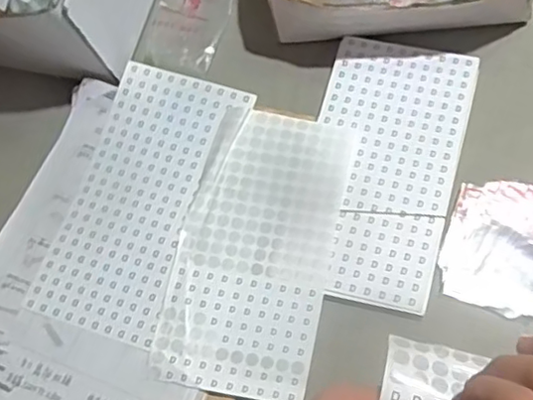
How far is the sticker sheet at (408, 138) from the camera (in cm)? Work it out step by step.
Opposite edges: (396, 44), (396, 214)
Physical size ≈ 14.7 cm
Size in the image = 214 - 44 = 170 px
Focal length ≈ 610 px
Depth = focal length · physical size / size in the image = 610 · 14.7 / 170 = 52.7 cm
